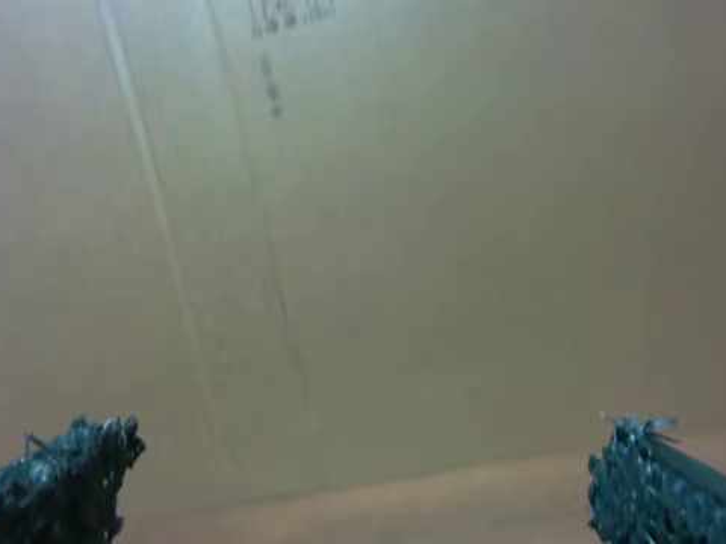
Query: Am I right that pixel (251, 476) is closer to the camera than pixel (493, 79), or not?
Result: no
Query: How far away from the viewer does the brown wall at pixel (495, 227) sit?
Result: 60.7 cm
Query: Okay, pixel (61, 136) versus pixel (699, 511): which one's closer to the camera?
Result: pixel (699, 511)
